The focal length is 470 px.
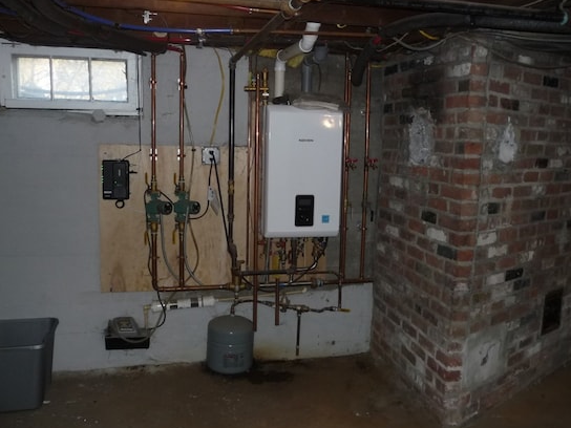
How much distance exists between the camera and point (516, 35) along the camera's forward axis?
2176mm

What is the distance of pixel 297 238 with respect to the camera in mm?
3015

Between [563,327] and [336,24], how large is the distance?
2379 mm

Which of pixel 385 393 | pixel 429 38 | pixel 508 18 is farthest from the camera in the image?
pixel 385 393

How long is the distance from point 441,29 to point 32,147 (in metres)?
2.32

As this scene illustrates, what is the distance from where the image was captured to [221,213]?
9.88 ft

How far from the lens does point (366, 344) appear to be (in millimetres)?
3328

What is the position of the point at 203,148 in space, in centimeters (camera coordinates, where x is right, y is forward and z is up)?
(-51, 293, 41)

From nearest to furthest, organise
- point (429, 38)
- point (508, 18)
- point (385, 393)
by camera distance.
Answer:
point (508, 18)
point (429, 38)
point (385, 393)

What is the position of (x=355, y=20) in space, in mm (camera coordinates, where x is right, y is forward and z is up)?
(356, 2378, 987)

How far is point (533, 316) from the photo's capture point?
2.75m

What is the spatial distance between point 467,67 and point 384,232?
3.93ft

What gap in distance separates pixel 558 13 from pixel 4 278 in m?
3.18

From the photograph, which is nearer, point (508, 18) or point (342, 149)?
point (508, 18)

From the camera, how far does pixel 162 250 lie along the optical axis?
297cm

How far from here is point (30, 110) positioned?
2.75m

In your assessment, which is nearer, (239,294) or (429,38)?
(429,38)

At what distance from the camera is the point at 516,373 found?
2.74 metres

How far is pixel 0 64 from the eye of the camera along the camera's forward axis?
2705 millimetres

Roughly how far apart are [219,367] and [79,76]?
1.95 meters

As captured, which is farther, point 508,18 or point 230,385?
point 230,385

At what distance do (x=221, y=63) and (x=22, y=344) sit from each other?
2032mm

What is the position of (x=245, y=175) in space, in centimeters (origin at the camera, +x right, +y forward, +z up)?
(-26, 300, 24)
